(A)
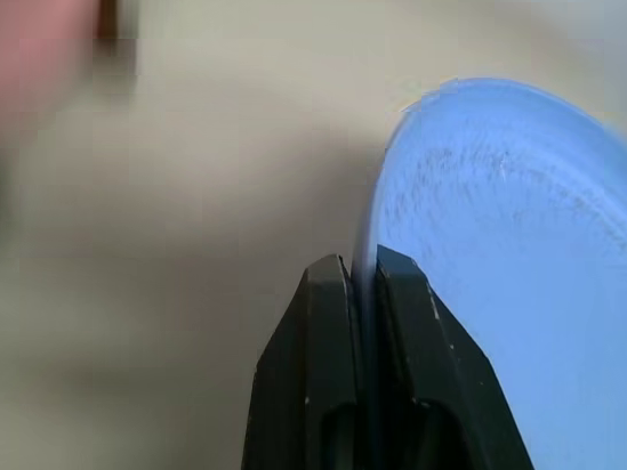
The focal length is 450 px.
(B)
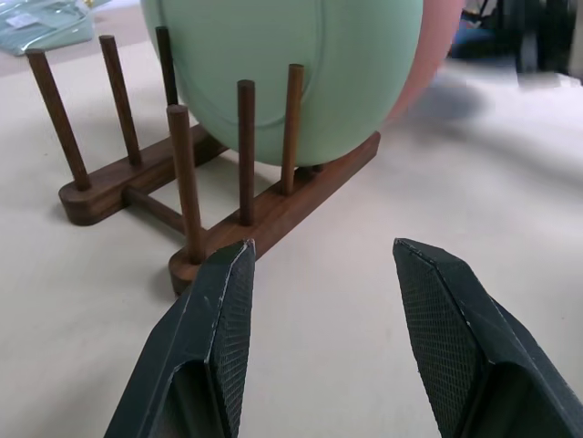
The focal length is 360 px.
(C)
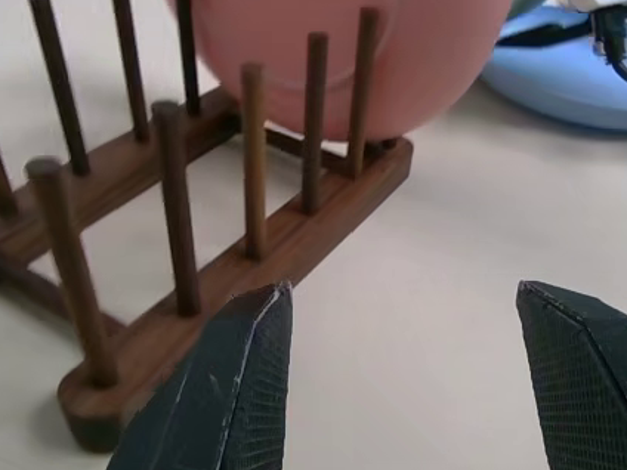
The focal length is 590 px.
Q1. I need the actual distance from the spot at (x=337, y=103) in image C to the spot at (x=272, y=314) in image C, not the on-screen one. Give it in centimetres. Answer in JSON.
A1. {"answer_cm": 19.2}

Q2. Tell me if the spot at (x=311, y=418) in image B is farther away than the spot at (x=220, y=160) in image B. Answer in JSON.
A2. {"answer": false}

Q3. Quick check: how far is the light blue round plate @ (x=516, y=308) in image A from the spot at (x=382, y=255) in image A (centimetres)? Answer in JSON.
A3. {"answer_cm": 7.9}

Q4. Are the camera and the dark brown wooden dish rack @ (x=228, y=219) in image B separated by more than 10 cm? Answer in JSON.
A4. {"answer": true}

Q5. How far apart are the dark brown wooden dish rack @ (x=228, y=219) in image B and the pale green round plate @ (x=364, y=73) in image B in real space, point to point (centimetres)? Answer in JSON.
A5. {"answer_cm": 10.2}

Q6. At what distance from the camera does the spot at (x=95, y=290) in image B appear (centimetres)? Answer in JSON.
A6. {"answer_cm": 17.7}

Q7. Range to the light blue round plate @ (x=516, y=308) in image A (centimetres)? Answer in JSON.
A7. {"answer_cm": 14.2}

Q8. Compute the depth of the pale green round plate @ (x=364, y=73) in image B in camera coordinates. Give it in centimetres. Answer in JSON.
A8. {"answer_cm": 17.2}

